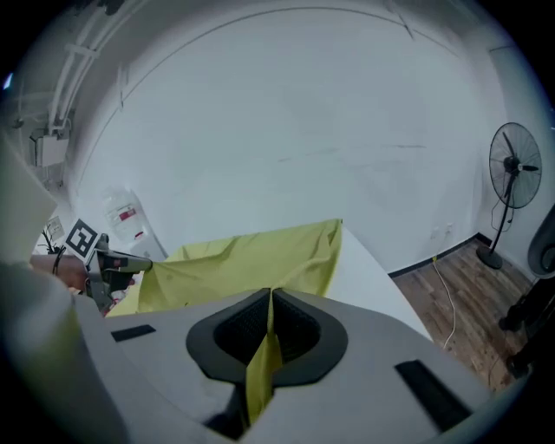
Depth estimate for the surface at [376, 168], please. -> roughly 60.1 centimetres
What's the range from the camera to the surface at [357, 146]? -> roughly 57.3 centimetres
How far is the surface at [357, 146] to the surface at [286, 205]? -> roughly 50.8 centimetres
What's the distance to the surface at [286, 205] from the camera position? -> roughly 73.6 centimetres
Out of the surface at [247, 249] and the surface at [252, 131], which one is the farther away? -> the surface at [252, 131]
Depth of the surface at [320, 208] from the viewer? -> roughly 72.3 centimetres
